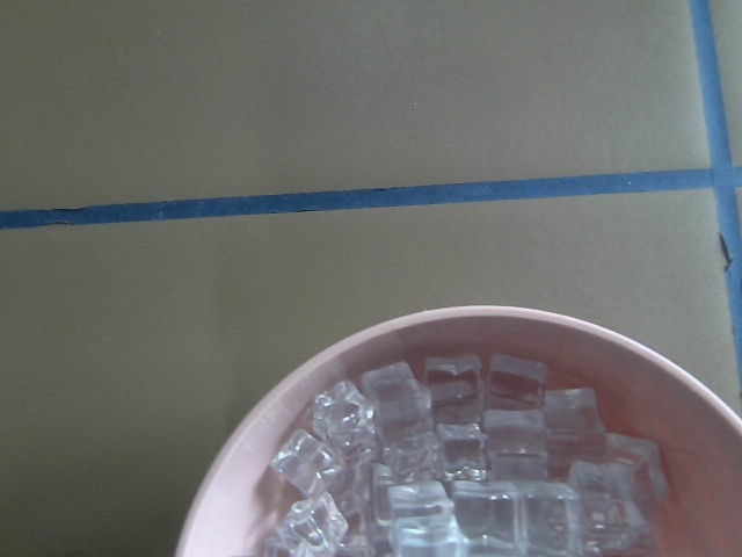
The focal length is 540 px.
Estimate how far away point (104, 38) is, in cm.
29.8
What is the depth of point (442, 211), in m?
0.28
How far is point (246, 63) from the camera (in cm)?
29.2
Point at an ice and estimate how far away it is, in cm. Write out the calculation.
Position in the image: (516, 380)
Opposite edges: (488, 379), (542, 389)
Size in pixels = sqrt((542 - 488)^2 + (389 - 379)^2) = 55 px
True size: about 2.2 cm
Depth = focal length * true size / size in pixels = 540 * 2.2 / 55 = 21.6 cm
